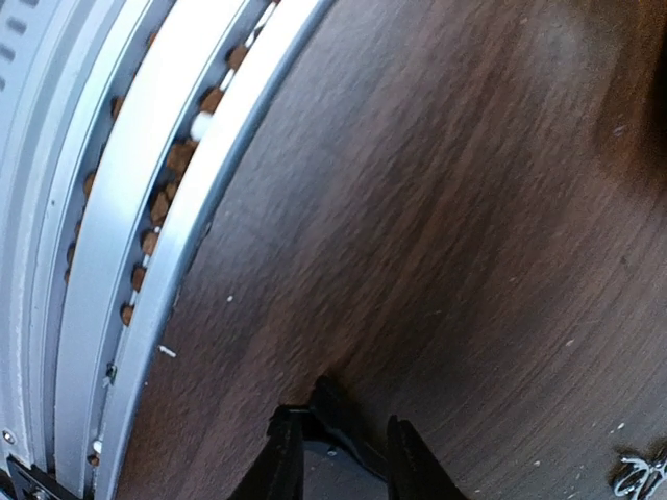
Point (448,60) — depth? 82 millimeters
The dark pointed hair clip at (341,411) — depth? 106 millimeters
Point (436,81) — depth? 83 millimeters
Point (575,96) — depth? 81 millimeters
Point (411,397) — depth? 107 millimeters
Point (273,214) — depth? 94 millimeters
